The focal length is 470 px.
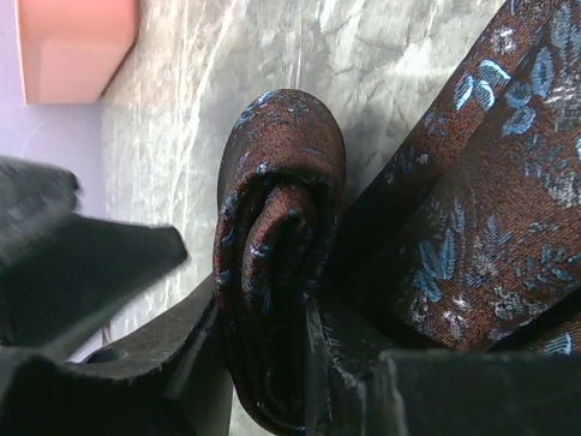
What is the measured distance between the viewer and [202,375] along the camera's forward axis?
0.288 feet

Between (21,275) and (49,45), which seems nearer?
(21,275)

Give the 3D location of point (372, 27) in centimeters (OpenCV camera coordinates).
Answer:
(2.1, -4.9, 12.1)

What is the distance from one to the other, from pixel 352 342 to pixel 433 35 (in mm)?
68

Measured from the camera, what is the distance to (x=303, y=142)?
9.6cm

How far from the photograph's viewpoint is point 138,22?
1.206ft

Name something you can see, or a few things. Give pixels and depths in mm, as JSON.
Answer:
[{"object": "pink compartment tray", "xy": [75, 11], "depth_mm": 339}, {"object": "small coil", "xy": [279, 227], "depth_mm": 89}]

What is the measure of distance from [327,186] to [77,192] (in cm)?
5.8

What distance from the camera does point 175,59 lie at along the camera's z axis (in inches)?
11.03

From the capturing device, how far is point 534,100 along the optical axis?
7.3 cm

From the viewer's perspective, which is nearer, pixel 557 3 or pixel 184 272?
pixel 557 3

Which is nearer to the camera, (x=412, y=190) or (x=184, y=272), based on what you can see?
(x=412, y=190)

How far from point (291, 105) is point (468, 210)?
47 mm

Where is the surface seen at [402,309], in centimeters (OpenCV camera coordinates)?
(2.3, 1.9, 9.7)

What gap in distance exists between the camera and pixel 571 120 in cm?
6.8

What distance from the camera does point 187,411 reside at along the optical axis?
0.08m

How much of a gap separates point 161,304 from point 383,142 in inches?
10.58

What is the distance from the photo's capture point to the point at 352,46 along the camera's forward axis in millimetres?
129
